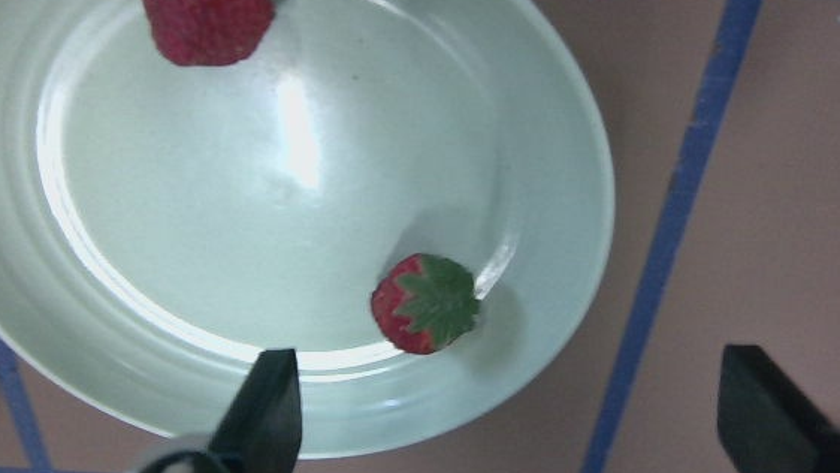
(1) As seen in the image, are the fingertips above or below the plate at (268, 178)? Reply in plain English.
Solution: The fingertips appear below the plate at (268, 178) in the image.
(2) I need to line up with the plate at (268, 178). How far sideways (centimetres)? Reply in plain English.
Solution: Roughly 7.1 cm left for the plate at (268, 178).
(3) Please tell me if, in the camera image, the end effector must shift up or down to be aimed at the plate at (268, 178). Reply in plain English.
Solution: Go up.
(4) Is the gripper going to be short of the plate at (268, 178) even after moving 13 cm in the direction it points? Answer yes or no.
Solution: No.
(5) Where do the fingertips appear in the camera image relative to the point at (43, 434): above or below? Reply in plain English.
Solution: The fingertips appear above the point at (43, 434) in the camera image.
